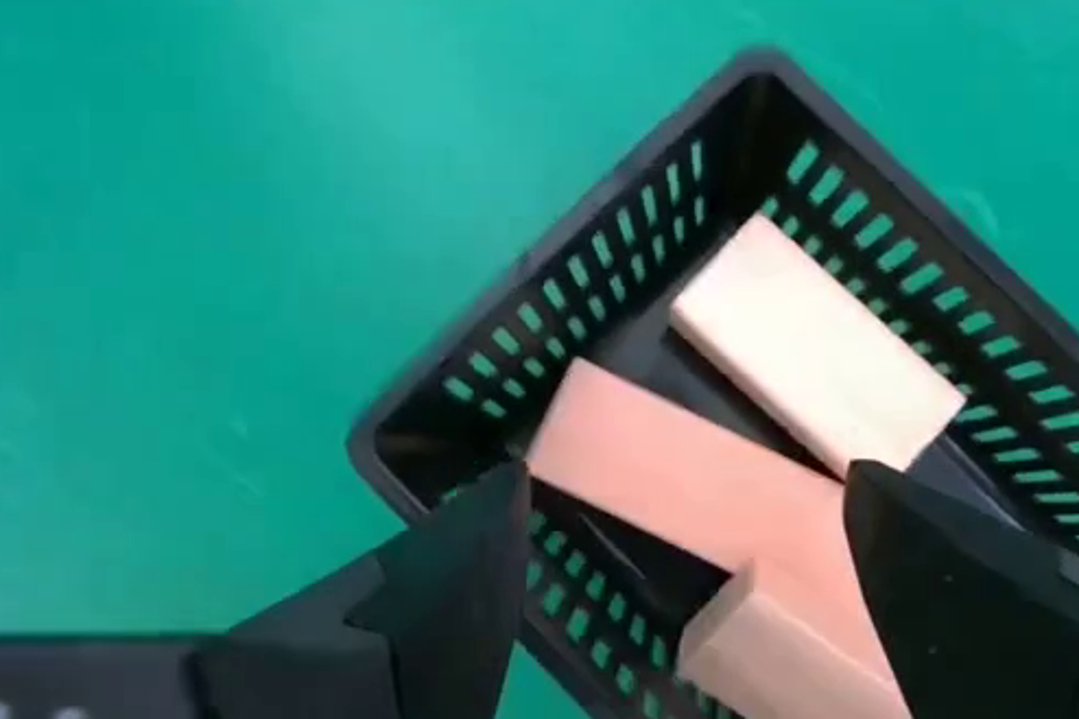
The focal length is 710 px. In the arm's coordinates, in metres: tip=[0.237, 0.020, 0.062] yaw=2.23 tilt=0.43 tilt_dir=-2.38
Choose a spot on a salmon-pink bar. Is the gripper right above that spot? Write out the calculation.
Salmon-pink bar: at (669, 479)
Going straight down, the gripper lands at: (672, 468)
Offset right in the image ≈ 0.000 m
Offset up in the image ≈ -0.002 m
Image right, in the arm's axes = (cos(yaw), sin(yaw)) = (cos(2.23), sin(2.23)) = (-0.612, 0.790)
Image up, in the arm's axes = (-sin(yaw), cos(yaw)) = (-0.790, -0.612)
Move = offset right × image right + offset up × image up = 0.000 × (-0.612, 0.790) + (-0.002) × (-0.790, -0.612) = (0.002, 0.001) m
New position = tip + move = (0.237, 0.020) + (0.002, 0.001) = (0.239, 0.021) m
Length of the move = √(0.002² + 0.001²) = 0.002 m
Lined up (within 0.02 m)? 0.002 < 0.02, so yes
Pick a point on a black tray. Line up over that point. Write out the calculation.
Black tray: at (1051, 475)
Going straight down, the gripper lands at: (672, 468)
Offset right in the image ≈ 0.085 m
Offset up in the image ≈ -0.001 m
Image right, in the arm's axes = (cos(yaw), sin(yaw)) = (cos(2.23), sin(2.23)) = (-0.612, 0.790)
Image up, in the arm's axes = (-sin(yaw), cos(yaw)) = (-0.790, -0.612)
Move = offset right × image right + offset up × image up = 0.085 × (-0.612, 0.790) + (-0.001) × (-0.790, -0.612) = (-0.051, 0.068) m
New position = tip + move = (0.237, 0.020) + (-0.051, 0.068) = (0.186, 0.088) m
Length of the move = √((-0.051)² + 0.068²) = 0.085 m
Lined up to begin with (within 0.02 m)? 0.085 ≥ 0.02, so no
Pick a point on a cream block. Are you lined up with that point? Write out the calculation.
Cream block: at (811, 366)
Going straight down, the gripper lands at: (672, 468)
Offset right in the image ≈ 0.029 m
Offset up in the image ≈ 0.023 m
Image right, in the arm's axes = (cos(yaw), sin(yaw)) = (cos(2.23), sin(2.23)) = (-0.612, 0.790)
Image up, in the arm's axes = (-sin(yaw), cos(yaw)) = (-0.790, -0.612)
Move = offset right × image right + offset up × image up = 0.029 × (-0.612, 0.790) + 0.023 × (-0.790, -0.612) = (-0.036, 0.009) m
New position = tip + move = (0.237, 0.020) + (-0.036, 0.009) = (0.201, 0.029) m
Length of the move = √((-0.036)² + 0.009²) = 0.037 m
Lined up (within 0.02 m)? 0.037 ≥ 0.02, so no
